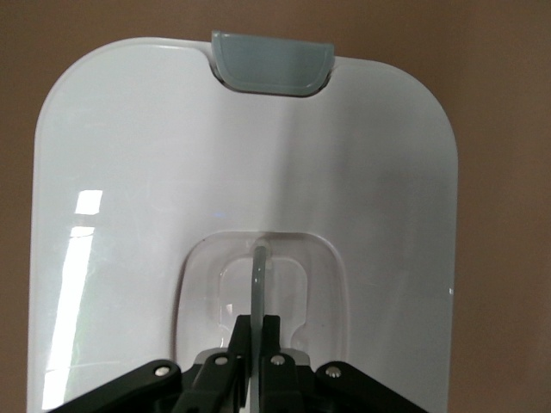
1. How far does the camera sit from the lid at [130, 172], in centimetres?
19 cm
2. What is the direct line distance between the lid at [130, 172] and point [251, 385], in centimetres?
13 cm
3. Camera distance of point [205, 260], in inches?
8 in
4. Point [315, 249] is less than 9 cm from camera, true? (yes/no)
no
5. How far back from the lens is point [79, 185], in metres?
0.18 m
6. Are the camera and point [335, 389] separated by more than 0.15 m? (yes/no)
no
